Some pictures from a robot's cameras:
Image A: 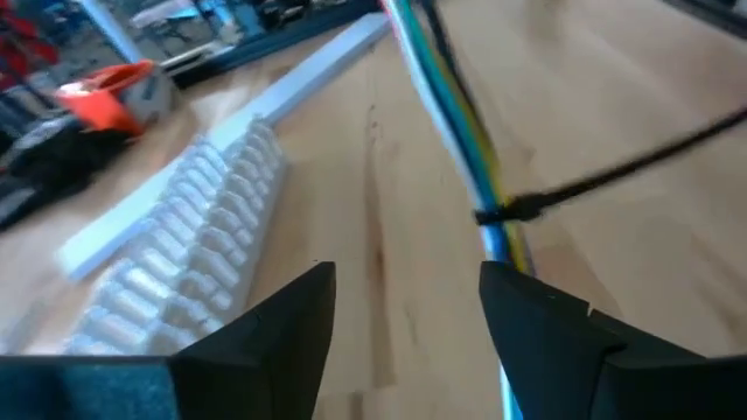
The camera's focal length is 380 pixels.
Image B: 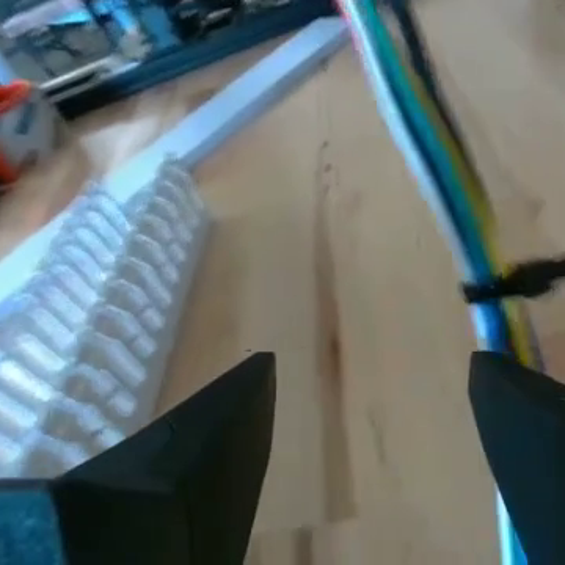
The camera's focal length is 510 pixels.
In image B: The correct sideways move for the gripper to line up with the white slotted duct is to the left.
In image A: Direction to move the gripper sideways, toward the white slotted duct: left.
